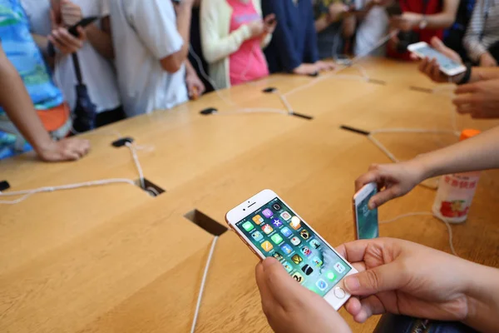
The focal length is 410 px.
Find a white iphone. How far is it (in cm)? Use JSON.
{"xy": [292, 245], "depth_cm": 37.8}
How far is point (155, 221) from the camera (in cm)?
50.2
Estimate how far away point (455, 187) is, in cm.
48.0
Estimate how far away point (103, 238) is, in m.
0.475
